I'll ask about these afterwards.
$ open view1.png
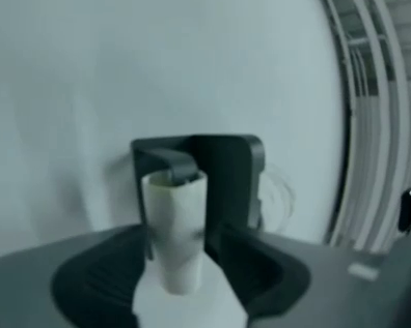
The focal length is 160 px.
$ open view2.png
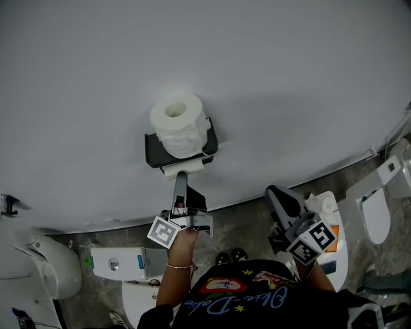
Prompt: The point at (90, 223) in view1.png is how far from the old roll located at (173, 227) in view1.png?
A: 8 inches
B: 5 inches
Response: B

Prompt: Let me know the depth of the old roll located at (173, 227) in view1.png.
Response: 4 inches

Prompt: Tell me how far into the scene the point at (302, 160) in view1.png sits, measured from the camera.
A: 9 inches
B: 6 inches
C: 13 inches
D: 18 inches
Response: D

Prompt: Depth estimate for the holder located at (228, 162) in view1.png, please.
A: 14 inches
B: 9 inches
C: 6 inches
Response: C

